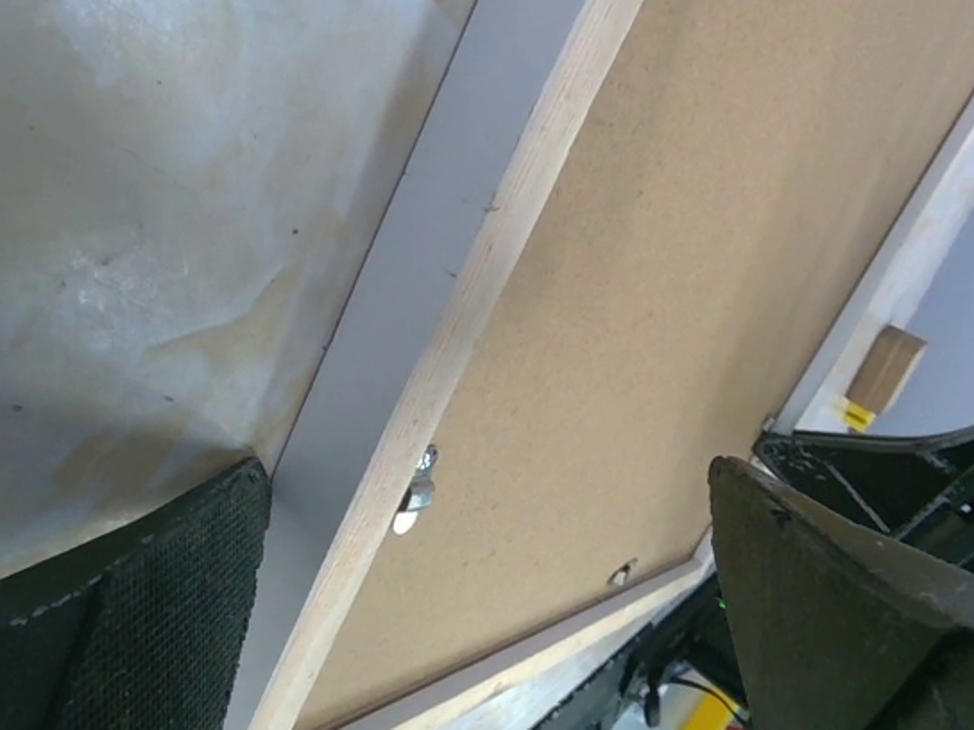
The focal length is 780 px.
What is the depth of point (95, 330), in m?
0.111
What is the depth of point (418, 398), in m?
0.142
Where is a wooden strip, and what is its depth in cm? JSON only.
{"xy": [555, 9], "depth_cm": 12.3}
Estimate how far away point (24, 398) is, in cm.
10.8
